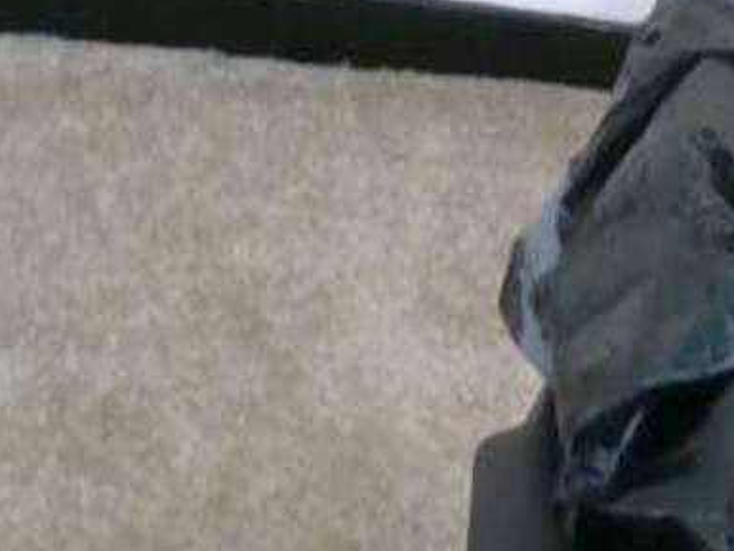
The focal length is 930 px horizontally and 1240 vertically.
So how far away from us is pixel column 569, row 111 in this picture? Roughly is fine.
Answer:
806 mm.
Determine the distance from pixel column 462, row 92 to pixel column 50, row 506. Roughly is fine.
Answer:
421 mm.
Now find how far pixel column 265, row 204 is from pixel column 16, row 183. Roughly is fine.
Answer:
150 mm.
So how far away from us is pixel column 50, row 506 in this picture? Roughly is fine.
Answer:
504 mm.
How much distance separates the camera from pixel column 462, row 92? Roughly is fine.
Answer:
784 mm.
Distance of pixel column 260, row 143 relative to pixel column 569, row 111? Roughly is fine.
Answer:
274 mm.
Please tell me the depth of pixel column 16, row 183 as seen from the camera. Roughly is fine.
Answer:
627 mm.
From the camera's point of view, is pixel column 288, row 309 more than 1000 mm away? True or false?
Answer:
False.
